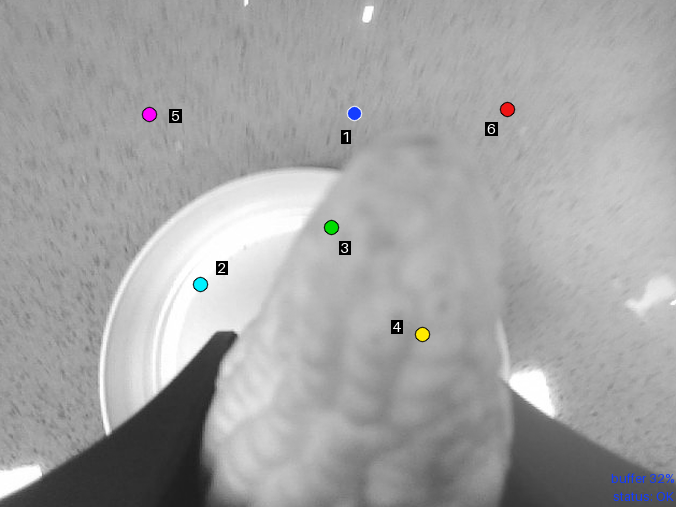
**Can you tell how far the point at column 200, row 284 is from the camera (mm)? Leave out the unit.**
285

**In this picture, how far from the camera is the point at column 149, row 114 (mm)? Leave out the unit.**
313

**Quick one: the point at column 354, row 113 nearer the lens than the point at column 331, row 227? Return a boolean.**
false

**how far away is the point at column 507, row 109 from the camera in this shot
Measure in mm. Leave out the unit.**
291

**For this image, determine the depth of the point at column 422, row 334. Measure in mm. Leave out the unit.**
73

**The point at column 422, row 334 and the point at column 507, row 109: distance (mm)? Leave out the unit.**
249

